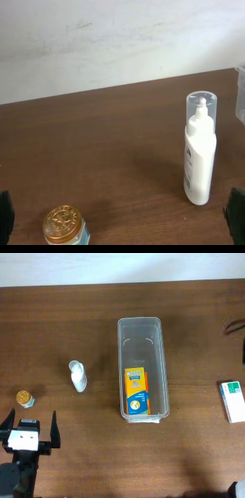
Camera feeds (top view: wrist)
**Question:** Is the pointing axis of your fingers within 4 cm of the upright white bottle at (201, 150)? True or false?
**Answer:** False

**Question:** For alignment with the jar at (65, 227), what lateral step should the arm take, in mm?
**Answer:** Left: 55 mm

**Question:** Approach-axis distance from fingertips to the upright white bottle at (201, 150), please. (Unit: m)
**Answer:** 0.119 m

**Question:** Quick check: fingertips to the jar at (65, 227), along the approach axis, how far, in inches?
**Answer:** 3.1 in

